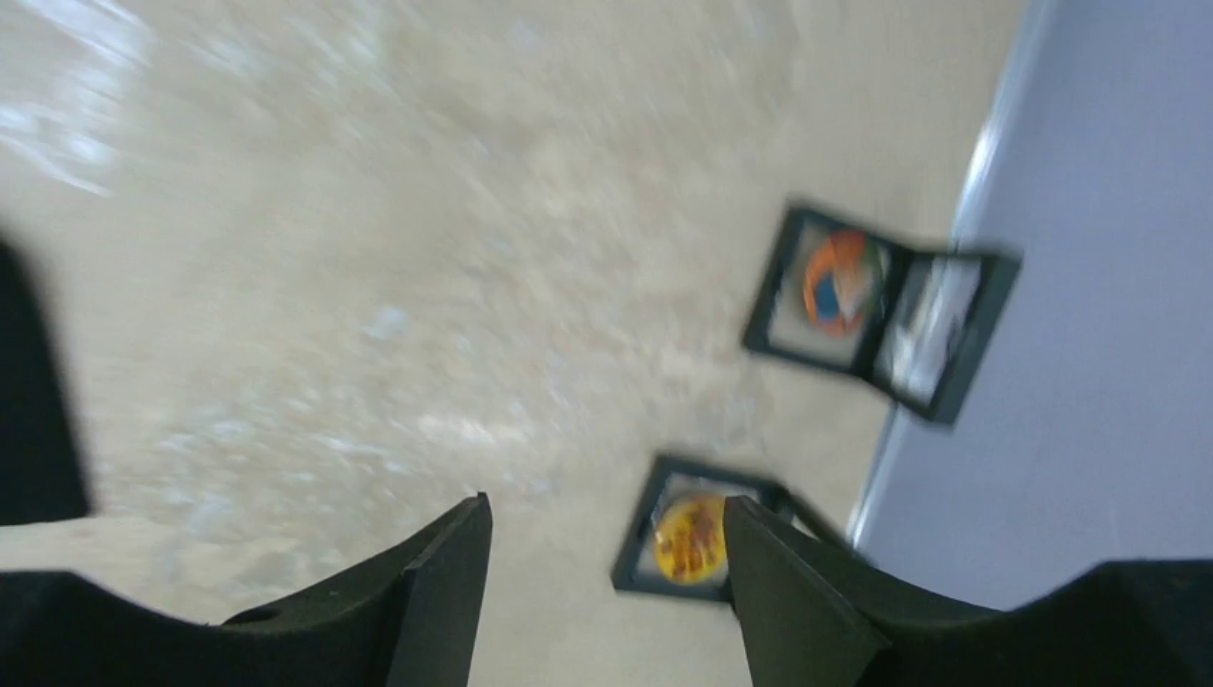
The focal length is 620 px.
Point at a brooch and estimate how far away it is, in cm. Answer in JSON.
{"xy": [690, 537], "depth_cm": 29.6}
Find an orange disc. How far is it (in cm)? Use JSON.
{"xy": [858, 294], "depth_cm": 28.4}
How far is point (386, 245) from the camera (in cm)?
23.3
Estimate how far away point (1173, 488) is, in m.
0.24
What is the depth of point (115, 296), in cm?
21.2
